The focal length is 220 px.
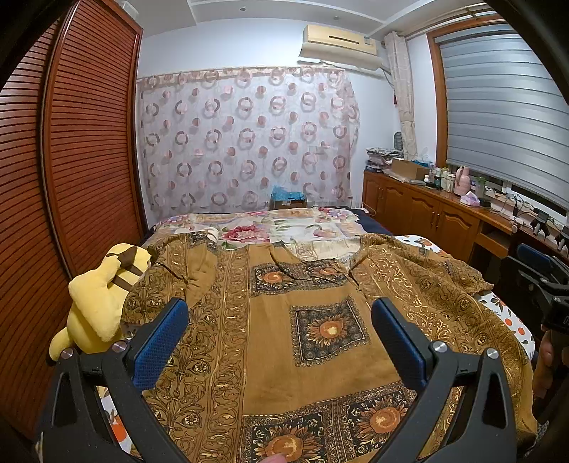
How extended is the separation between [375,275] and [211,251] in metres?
0.300

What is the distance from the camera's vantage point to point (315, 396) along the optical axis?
6.82 inches

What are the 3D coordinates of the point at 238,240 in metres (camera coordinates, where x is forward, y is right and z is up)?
(1.072, -0.201, -0.002)

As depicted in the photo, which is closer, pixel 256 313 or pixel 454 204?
pixel 256 313

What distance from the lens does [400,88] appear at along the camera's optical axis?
1.537 m

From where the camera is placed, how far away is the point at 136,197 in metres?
1.101

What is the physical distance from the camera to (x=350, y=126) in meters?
1.920

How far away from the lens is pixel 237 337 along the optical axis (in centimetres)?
25.1

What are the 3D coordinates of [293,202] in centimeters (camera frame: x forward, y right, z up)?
(194.5, 12.9, 32.8)

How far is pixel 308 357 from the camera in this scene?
0.222m

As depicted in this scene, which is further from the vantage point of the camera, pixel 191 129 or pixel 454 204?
pixel 191 129

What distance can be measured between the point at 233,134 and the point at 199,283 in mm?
1875

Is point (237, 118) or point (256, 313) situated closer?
point (256, 313)

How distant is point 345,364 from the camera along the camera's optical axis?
0.208 m

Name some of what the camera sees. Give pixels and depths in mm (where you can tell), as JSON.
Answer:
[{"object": "slatted wooden wardrobe", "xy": [64, 171]}, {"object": "wooden cabinet", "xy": [427, 210], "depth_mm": 1329}, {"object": "yellow plush toy", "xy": [103, 303], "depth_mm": 374}, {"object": "brown short-sleeved shirt", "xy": [306, 342], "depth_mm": 241}, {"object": "floral quilt", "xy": [281, 228], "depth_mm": 1219}]

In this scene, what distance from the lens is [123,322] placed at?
0.839ft

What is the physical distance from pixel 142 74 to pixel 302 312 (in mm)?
2487

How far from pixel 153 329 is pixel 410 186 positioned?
1.841 metres
